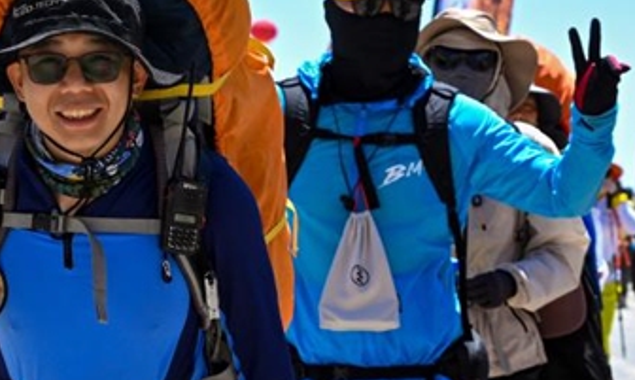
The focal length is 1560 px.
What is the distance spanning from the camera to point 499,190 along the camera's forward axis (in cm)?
479

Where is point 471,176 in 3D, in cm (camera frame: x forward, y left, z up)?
(479, -47, 4)

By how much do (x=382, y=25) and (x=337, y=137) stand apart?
14.6 inches

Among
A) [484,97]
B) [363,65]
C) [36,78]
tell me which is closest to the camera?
[36,78]

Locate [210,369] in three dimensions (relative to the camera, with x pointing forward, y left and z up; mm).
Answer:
(3366, 225, -382)

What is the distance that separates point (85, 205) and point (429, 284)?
1.71 meters

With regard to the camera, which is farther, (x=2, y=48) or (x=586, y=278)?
(x=586, y=278)

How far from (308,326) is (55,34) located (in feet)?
5.96

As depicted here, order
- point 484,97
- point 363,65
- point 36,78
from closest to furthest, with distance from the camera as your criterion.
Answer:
point 36,78 → point 363,65 → point 484,97

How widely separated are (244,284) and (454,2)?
13803mm

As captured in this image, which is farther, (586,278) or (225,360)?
(586,278)

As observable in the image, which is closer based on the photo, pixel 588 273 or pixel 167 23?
pixel 167 23

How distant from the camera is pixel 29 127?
134 inches

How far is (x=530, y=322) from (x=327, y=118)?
4.58 ft

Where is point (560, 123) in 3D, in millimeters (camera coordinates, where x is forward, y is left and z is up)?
(7518, -1174, 322)

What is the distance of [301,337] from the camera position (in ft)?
15.8

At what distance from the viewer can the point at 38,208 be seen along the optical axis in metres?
3.31

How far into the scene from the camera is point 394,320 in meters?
4.63

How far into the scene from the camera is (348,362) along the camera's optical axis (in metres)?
4.70

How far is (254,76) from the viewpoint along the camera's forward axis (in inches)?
149

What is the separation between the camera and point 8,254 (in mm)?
3293

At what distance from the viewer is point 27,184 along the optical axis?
333 centimetres

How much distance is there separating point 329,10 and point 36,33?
183 centimetres
